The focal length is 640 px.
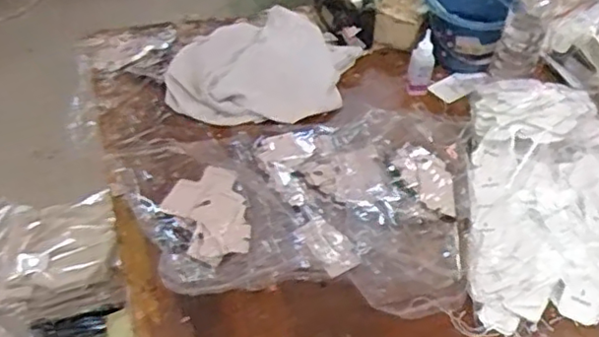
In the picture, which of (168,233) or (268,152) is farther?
(268,152)

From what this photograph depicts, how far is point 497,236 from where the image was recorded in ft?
3.042

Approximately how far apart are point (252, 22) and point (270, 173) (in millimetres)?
435

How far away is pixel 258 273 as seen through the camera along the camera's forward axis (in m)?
0.834

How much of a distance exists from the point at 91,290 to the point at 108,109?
54.6 cm

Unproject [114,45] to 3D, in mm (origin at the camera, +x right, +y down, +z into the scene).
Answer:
(-358, -238, 1233)

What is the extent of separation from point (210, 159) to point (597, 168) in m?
0.616

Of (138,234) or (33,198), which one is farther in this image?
(33,198)

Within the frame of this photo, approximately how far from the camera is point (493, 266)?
0.894 m

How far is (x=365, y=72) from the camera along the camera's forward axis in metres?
1.269

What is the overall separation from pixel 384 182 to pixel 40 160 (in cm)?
138.9

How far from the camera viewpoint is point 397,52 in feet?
4.372

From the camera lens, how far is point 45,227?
1.559 m

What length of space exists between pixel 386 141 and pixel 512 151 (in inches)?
8.25

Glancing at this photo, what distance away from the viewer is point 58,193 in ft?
6.656

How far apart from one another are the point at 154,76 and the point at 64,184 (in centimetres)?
99.7

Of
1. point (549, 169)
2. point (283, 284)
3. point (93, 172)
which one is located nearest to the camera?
point (283, 284)

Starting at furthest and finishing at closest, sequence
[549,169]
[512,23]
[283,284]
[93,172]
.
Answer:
[93,172]
[512,23]
[549,169]
[283,284]

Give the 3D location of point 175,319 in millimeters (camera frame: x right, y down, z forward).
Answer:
(-162, 199, 833)

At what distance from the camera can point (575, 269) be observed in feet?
2.928

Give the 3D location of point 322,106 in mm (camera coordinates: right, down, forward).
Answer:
(42, -113, 1164)

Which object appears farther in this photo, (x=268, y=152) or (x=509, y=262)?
(x=268, y=152)

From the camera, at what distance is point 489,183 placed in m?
1.010
